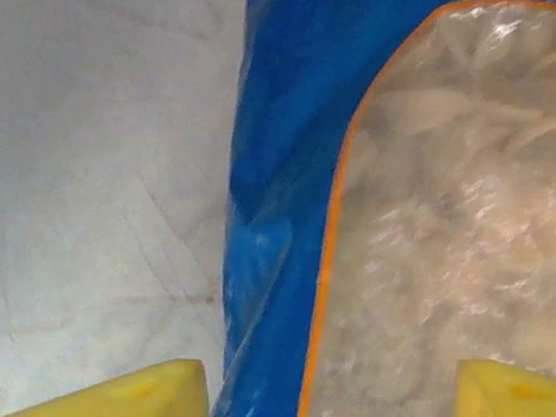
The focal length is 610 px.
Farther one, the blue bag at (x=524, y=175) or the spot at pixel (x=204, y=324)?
The spot at pixel (x=204, y=324) is further.

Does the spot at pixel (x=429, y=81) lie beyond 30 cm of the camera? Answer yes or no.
No

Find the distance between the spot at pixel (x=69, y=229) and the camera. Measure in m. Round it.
Somewhere near 0.15 m.

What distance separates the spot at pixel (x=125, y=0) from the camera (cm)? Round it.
It's 15 cm away.

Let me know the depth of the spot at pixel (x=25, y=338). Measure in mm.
Its depth is about 150 mm.

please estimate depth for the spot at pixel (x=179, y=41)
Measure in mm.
The camera is 156 mm from the spot at pixel (x=179, y=41).

